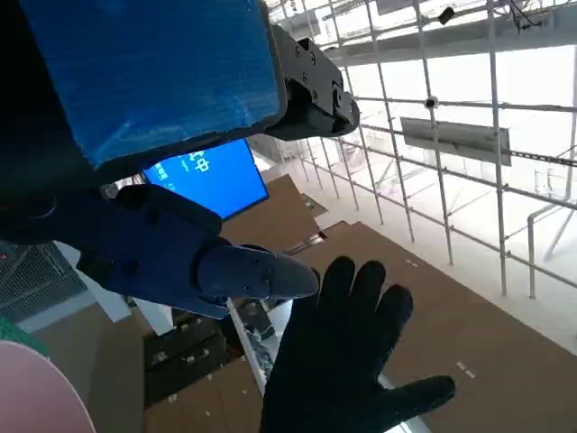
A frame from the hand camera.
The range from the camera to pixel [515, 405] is 1.96 metres.
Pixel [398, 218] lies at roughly 4.14 metres from the camera.
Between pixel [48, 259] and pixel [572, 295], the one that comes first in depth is pixel [48, 259].
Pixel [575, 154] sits 2.39 metres from the camera.
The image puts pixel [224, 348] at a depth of 2.98 metres.
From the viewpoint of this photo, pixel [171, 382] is 2.76 metres away.
